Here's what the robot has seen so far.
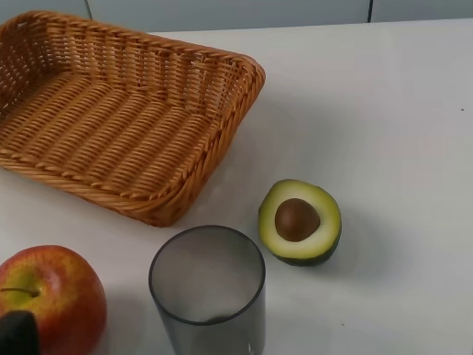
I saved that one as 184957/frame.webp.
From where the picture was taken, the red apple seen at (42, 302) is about 14 in away.
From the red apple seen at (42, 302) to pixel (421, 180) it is 13 in.
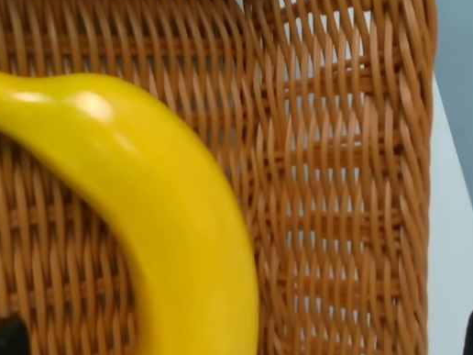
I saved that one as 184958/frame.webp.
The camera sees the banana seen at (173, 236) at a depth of 6 in.
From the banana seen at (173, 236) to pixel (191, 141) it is 1 in.
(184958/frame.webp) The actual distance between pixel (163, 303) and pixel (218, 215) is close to 1 in.
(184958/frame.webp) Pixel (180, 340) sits 6 in from the camera.
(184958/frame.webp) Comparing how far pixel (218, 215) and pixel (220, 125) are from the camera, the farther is pixel (220, 125).
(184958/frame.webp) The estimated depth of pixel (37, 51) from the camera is 6 in.
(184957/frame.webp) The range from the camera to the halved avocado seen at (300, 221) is 16 in.
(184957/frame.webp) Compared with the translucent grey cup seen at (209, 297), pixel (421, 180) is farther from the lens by 4 in.
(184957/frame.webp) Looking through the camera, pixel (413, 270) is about 17 in away.
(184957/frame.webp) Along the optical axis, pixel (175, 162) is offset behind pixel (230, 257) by 5 in.
